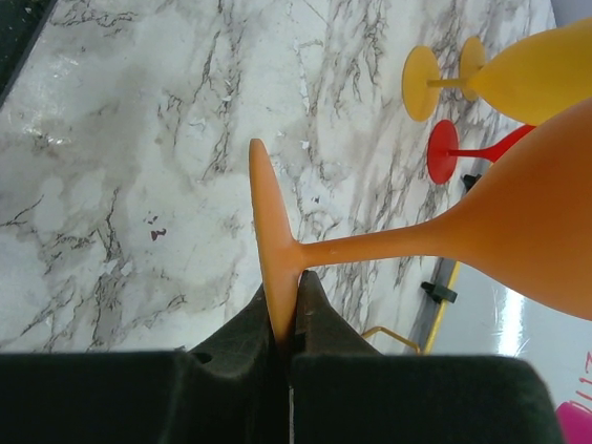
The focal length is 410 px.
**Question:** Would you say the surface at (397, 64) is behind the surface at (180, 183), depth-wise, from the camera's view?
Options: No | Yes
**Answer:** Yes

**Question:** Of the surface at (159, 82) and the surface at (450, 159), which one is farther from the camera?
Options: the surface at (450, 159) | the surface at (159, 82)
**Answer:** the surface at (450, 159)

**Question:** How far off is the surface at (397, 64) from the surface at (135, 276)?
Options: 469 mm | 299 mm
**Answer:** 299 mm

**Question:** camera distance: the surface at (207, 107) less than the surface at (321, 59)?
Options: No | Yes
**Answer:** Yes

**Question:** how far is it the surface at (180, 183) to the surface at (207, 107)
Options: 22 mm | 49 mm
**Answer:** 49 mm

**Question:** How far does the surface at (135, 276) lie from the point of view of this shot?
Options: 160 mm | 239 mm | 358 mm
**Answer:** 239 mm

